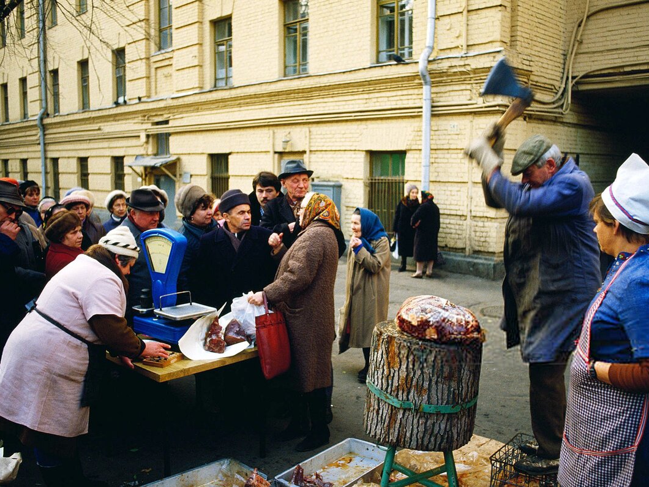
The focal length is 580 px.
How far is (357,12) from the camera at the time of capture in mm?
11833

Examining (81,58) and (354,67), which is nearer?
(354,67)

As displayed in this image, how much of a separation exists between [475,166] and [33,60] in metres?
18.9

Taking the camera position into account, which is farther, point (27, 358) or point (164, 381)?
point (164, 381)

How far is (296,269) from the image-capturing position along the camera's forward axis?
3974 mm

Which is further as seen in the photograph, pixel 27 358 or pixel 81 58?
pixel 81 58

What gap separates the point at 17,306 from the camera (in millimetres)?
4153

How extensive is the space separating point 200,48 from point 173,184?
413 centimetres

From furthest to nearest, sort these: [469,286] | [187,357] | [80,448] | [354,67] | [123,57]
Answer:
[123,57] → [354,67] → [469,286] → [80,448] → [187,357]

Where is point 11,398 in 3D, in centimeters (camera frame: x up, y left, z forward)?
(-85, 171, 316)

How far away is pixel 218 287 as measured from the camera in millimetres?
4673

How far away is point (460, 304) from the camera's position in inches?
329

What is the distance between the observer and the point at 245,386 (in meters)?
5.02

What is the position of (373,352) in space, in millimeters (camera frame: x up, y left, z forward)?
(-603, -270, 3196)

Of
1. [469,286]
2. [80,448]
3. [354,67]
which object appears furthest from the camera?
[354,67]

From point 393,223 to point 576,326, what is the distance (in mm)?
8906

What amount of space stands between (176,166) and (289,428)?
1362 centimetres

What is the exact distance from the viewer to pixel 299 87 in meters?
13.0

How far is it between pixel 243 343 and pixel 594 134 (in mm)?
10553

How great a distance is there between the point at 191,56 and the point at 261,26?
9.37 ft

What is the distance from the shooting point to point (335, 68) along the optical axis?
12.4 metres

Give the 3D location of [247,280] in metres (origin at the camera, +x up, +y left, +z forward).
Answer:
(-0.29, 0.61, 4.59)

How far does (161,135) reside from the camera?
17.8 metres
